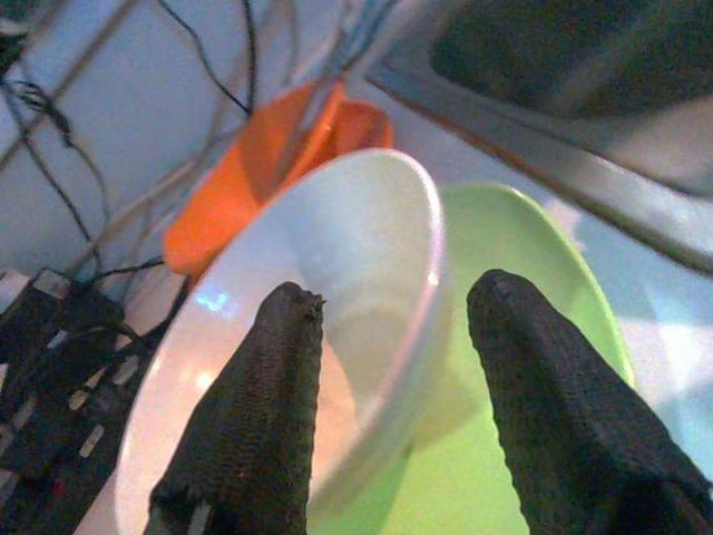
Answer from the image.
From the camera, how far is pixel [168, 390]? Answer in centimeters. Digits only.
20.5
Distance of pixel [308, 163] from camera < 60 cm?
yes
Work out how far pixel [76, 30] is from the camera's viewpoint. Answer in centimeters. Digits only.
41.3
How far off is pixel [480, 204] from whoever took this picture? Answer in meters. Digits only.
0.201
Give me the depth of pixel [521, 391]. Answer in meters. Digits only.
0.073
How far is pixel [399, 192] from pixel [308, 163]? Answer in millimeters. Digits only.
120
